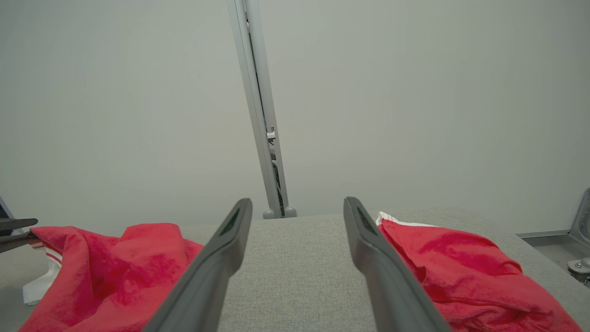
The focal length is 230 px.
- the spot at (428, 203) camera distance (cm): 69.3
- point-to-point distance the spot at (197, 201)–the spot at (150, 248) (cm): 44.4
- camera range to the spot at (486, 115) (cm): 60.0
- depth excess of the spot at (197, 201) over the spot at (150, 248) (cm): 42.9
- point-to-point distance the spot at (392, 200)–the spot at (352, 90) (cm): 35.4
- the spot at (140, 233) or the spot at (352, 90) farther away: spot at (352, 90)
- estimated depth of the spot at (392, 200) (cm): 69.8
